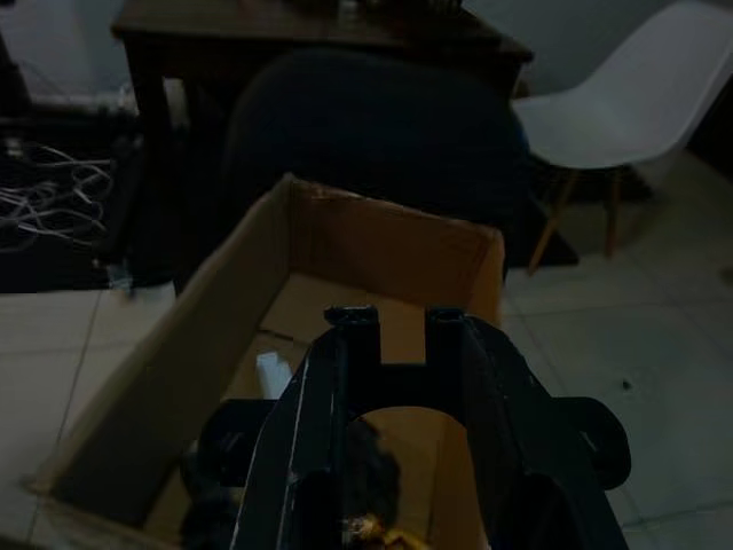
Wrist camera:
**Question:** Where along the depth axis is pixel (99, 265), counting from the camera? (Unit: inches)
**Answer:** Roughly 43 in.

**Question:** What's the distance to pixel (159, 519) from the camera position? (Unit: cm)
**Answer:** 45 cm or so.

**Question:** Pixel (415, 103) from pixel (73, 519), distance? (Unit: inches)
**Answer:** Around 21 in, point to point.

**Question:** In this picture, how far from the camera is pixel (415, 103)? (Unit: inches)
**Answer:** It's 23 in away.

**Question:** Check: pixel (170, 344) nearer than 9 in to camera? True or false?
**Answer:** False.

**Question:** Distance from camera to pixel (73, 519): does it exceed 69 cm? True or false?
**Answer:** False.

